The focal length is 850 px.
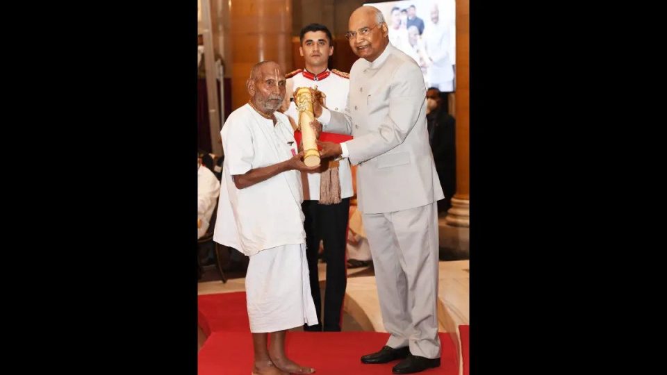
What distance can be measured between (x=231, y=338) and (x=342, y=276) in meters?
0.78

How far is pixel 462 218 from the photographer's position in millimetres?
5027

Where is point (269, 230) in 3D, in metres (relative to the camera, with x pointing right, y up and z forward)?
(-0.35, -0.23, 4.56)

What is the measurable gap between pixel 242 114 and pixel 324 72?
2.21 ft

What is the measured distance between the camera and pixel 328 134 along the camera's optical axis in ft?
16.3

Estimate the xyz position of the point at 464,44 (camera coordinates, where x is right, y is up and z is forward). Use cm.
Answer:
(76, 83, 491)

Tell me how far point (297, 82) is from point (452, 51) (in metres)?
0.93

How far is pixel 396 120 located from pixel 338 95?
49cm

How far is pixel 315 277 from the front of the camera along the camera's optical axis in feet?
17.0

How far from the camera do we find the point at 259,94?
461 cm

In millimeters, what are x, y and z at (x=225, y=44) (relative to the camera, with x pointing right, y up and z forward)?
(-665, 883, 5203)

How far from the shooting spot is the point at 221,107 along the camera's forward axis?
5.13m

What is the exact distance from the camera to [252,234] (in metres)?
4.58

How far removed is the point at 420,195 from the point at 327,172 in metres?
0.60

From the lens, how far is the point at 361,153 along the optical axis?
4.73m

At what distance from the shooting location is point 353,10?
4.87 metres

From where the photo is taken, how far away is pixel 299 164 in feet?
14.9

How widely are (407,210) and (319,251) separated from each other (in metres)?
0.67
